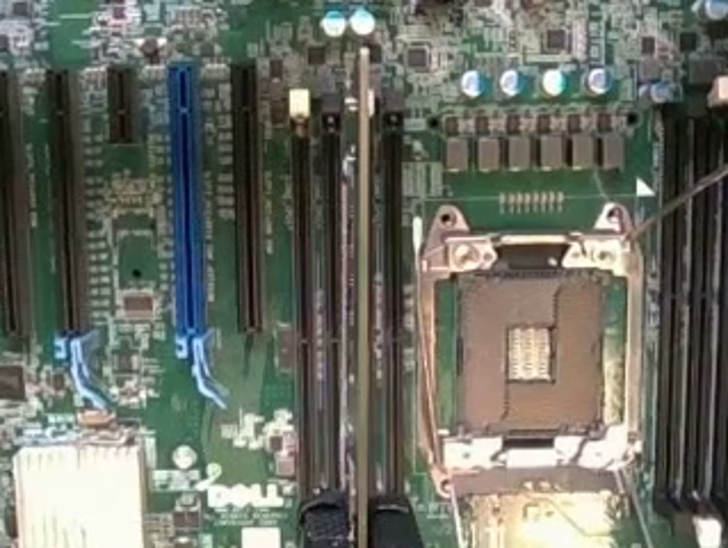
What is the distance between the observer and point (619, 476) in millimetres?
316

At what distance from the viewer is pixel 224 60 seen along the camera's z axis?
299mm

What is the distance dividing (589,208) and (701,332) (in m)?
0.057

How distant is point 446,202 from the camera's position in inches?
12.18

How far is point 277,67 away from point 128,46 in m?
0.051

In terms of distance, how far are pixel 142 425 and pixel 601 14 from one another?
8.28 inches

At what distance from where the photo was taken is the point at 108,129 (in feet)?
0.975

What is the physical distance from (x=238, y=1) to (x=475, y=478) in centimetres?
18.1

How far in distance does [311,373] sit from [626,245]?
11.6 cm

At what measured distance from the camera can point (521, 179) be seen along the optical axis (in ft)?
1.017

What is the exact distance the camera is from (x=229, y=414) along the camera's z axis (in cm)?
31.5

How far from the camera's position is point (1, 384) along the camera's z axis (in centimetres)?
30.7

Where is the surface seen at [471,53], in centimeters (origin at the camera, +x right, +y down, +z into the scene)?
(3.5, -7.4, 30.4)

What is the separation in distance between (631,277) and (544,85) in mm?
72

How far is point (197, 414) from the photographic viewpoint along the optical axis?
314mm

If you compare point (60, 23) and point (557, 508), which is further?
point (557, 508)

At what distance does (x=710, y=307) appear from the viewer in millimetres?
318

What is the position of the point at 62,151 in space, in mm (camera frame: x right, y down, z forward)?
(-100, -41, 291)

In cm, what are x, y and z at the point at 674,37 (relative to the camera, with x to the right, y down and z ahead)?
(10.3, -7.9, 30.8)

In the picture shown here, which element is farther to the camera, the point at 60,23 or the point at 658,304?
the point at 658,304

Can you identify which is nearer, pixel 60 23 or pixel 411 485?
pixel 60 23
